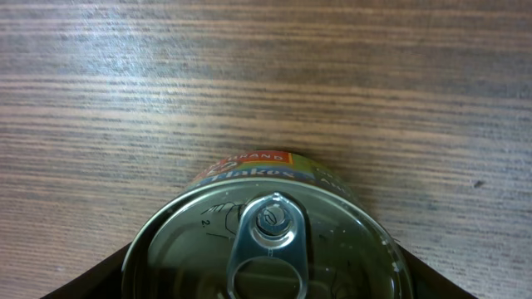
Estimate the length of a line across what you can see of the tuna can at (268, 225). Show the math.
True size ≈ 6.0 cm
Opposite edges: (145, 225), (378, 225)
Size in the image = 378 − 145 = 233 px
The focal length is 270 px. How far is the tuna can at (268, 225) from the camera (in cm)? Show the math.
Distance from the camera = focal length × true size / size in the image = 270 × 6.0 / 233 = 7.0 cm
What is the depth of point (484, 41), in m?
0.079
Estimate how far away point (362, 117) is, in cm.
8.9
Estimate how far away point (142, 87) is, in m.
0.098
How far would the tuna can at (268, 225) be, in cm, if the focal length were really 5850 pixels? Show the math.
Distance from the camera = focal length × true size / size in the image = 5850 × 6.0 / 233 = 150.6 cm
